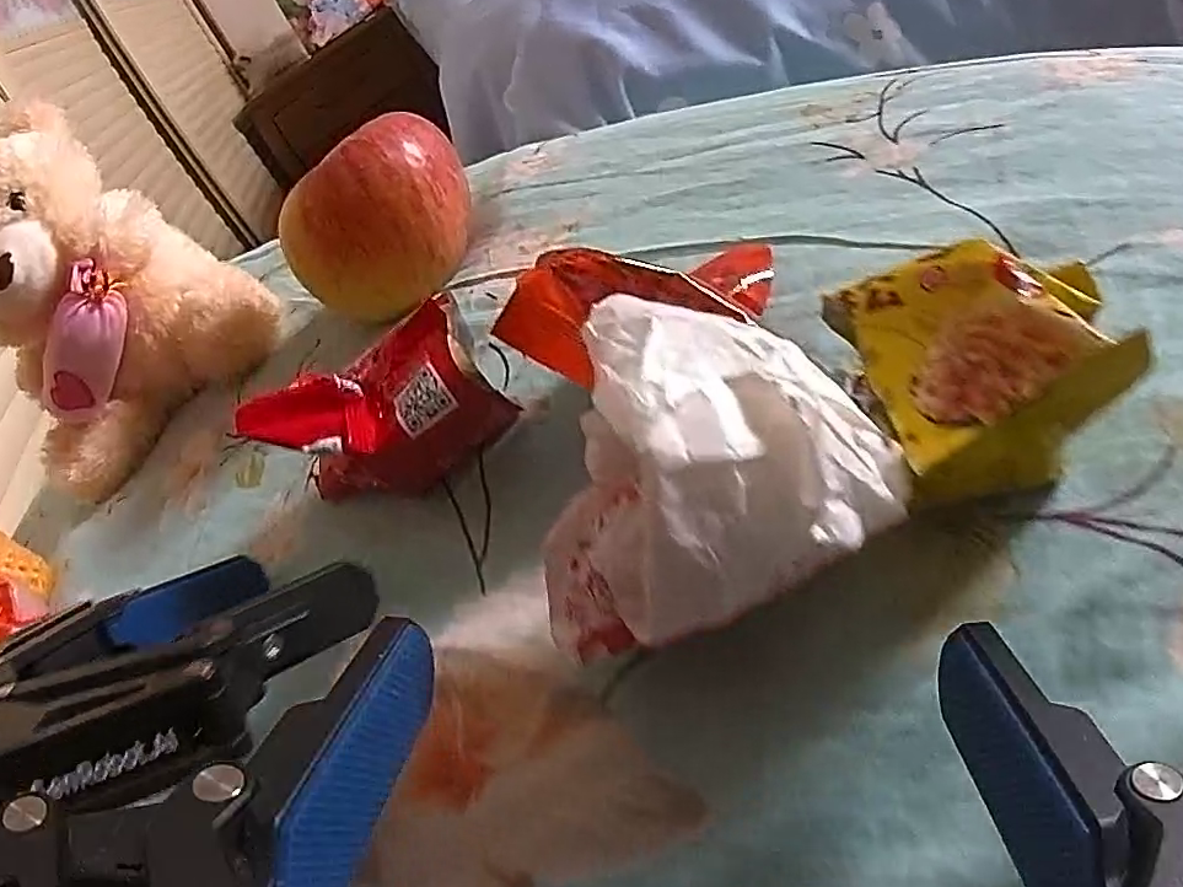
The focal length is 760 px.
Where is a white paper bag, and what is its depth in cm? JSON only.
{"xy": [736, 471], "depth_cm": 10.9}
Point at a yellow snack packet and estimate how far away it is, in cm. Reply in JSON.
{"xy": [988, 365], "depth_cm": 12.4}
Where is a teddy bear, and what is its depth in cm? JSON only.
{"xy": [122, 316], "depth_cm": 31.4}
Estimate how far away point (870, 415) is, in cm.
13.4
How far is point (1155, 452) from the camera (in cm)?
13.8
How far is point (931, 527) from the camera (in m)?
0.15
